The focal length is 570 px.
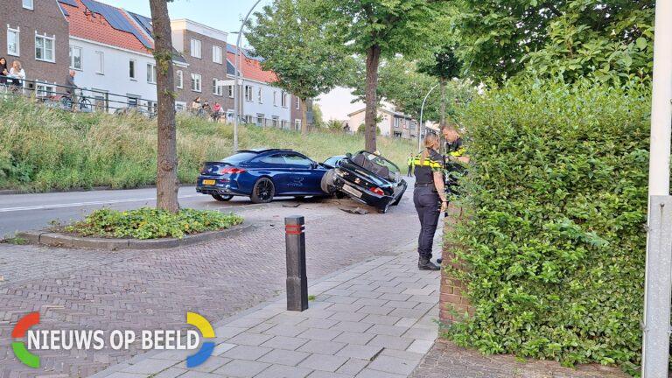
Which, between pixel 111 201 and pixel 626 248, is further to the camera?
pixel 111 201

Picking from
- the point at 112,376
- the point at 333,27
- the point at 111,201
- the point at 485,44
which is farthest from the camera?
the point at 333,27

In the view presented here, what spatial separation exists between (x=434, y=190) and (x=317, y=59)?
34545 millimetres

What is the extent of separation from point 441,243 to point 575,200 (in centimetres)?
111

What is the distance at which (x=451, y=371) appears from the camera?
382cm

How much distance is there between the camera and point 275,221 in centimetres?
1180

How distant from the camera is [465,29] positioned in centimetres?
596

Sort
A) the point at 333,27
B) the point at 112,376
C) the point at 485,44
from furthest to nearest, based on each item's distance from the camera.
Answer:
1. the point at 333,27
2. the point at 485,44
3. the point at 112,376

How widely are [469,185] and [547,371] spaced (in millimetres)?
1359

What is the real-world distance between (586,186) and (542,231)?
409mm

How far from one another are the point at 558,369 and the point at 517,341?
1.06 ft

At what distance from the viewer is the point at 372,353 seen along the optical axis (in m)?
4.12

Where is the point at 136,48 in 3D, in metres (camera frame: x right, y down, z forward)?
(-14.93, -10.49, 42.56)

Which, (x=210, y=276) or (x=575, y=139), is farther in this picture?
(x=210, y=276)

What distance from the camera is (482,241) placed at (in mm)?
4062

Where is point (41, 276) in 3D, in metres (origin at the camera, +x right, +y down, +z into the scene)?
(-3.24, 0.97, 6.27)

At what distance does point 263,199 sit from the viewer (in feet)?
49.8

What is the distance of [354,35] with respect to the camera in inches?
723

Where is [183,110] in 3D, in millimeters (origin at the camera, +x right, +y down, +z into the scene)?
(-8494, -4357, 31703)

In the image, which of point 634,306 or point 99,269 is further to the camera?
point 99,269

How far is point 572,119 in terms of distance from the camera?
3725 mm

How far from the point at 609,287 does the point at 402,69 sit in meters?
57.7

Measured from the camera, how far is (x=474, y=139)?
4.04m
